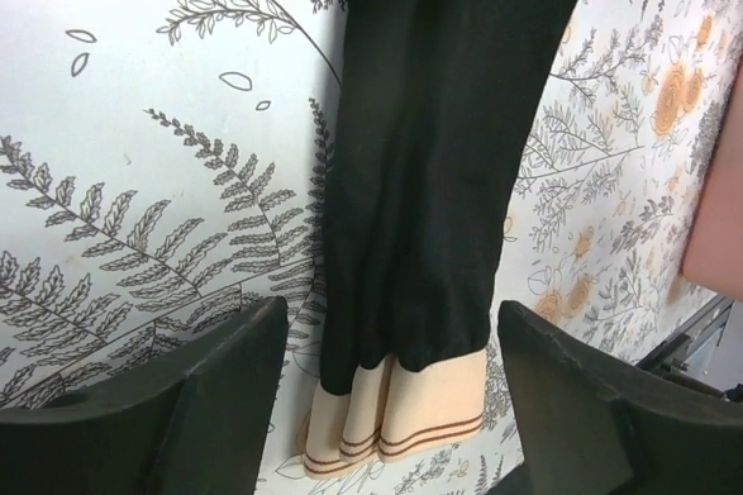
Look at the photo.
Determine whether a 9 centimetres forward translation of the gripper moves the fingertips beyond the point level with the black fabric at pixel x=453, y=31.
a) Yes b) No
a
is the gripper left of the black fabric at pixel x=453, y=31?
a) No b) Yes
b
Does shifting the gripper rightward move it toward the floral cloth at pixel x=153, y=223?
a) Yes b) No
b
